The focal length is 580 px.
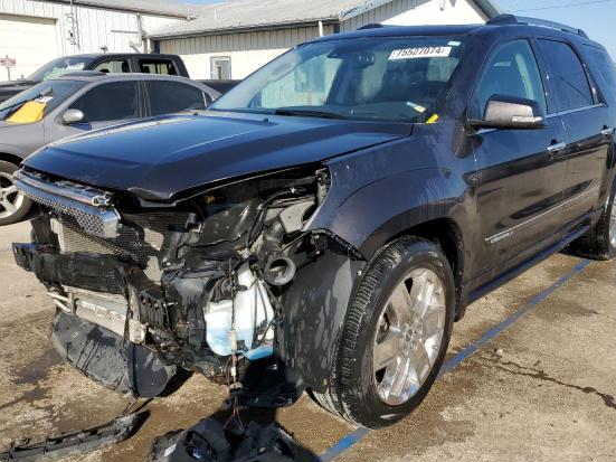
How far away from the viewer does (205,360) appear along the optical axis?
90.7 inches

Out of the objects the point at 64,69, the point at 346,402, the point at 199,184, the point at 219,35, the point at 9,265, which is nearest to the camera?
the point at 199,184

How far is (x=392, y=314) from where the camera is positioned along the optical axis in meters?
2.68

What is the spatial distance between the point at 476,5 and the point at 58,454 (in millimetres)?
20263

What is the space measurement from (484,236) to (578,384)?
99 cm

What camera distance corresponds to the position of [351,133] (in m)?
2.67

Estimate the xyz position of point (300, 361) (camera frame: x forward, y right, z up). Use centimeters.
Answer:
(231, -3, -52)

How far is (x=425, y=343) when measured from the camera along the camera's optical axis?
2888 millimetres

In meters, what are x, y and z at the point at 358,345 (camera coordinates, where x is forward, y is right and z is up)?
(2.38, 0.21, -0.47)

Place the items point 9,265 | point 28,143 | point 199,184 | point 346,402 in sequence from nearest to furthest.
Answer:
point 199,184
point 346,402
point 9,265
point 28,143

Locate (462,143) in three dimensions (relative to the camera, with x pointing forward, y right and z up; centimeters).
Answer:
(294, 79, 45)

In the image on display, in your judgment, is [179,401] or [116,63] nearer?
[179,401]

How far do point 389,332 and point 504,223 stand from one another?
44.1 inches

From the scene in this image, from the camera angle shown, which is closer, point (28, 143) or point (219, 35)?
point (28, 143)

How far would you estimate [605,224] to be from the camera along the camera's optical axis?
504cm

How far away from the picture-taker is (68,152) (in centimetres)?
264

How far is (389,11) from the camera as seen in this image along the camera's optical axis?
1645cm

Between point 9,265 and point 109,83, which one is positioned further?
point 109,83

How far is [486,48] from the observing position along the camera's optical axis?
3237 mm

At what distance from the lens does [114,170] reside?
7.55ft

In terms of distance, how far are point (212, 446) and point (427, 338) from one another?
1.18m

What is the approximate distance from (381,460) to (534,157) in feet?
6.68
